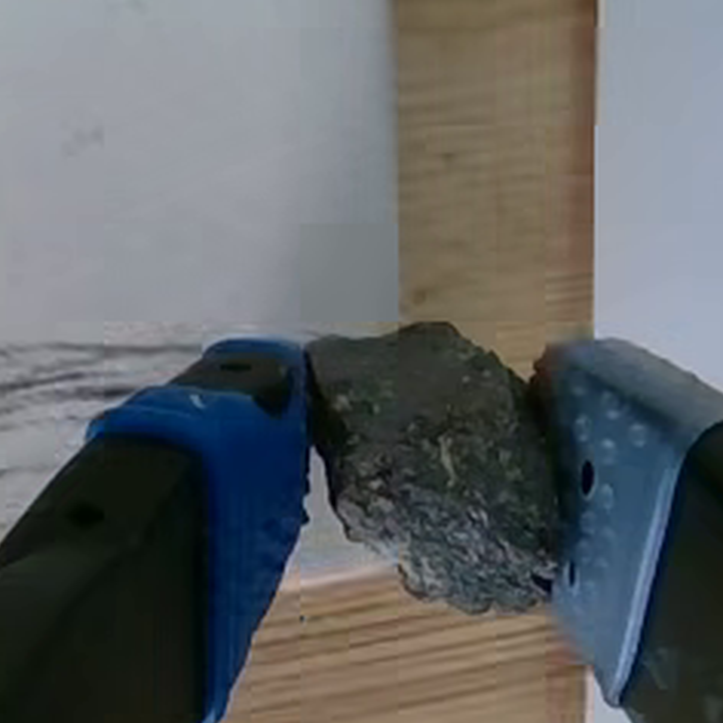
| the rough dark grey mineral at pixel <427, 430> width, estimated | 0.023 m |
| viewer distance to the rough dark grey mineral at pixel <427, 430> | 0.122 m |
